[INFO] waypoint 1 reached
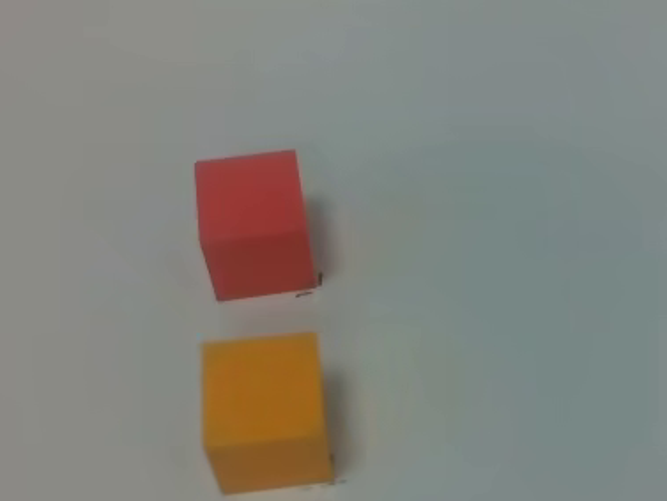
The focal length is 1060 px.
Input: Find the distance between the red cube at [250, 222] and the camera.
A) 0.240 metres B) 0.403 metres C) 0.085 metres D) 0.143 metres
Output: B
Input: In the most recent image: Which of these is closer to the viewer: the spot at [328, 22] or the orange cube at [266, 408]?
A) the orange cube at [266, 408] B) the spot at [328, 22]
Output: A
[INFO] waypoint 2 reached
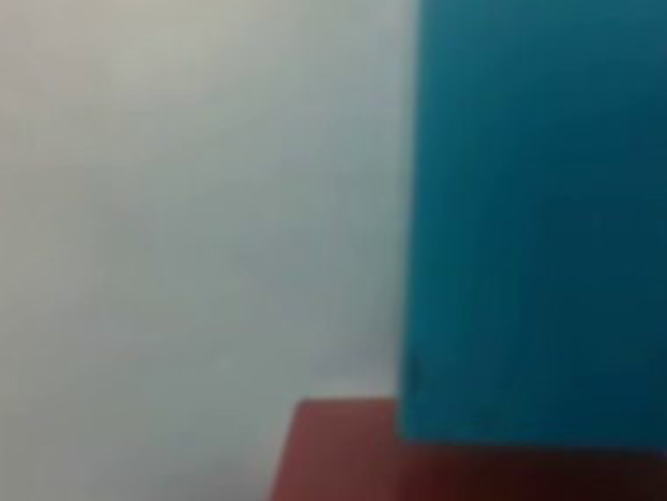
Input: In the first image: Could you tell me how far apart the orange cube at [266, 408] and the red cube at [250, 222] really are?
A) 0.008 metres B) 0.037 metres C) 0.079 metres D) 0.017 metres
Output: C
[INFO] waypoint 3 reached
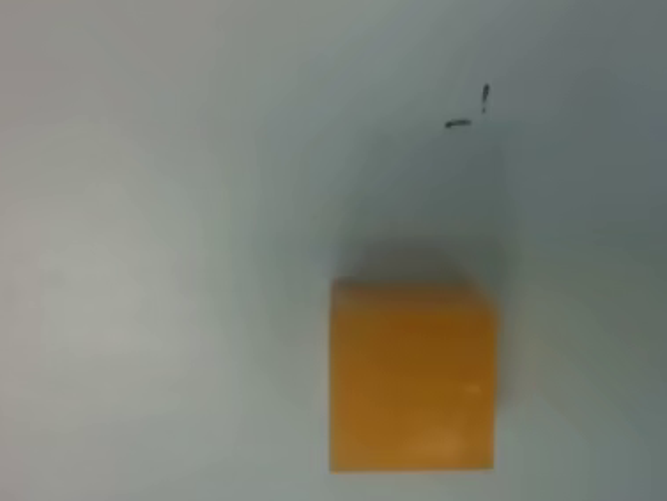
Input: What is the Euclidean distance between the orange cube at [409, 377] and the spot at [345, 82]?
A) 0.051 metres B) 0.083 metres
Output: B
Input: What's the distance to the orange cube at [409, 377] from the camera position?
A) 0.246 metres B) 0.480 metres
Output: A
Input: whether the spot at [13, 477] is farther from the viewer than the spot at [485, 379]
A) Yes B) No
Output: A
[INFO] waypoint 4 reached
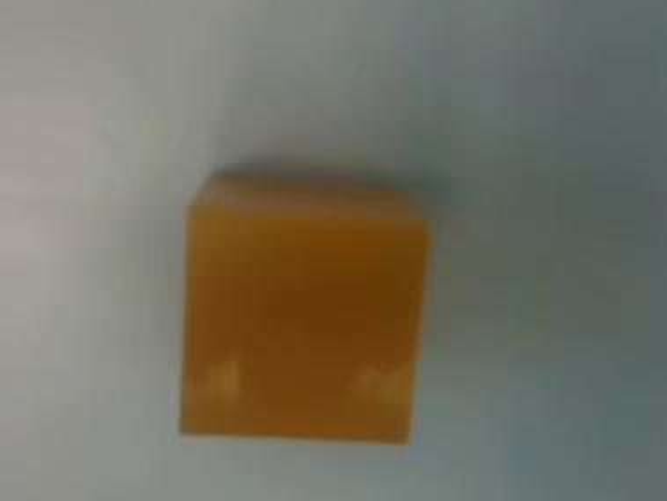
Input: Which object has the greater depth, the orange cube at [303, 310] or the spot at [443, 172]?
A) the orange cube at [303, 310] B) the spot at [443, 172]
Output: B
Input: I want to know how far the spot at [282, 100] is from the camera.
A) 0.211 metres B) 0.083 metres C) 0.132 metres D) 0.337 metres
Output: A
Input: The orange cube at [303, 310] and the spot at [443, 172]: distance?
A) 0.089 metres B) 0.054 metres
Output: B
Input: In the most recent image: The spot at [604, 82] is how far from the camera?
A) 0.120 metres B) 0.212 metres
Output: B
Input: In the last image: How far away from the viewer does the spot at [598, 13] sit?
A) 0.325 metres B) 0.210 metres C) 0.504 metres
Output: B
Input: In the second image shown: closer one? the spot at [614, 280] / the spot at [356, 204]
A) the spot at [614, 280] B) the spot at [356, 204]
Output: A
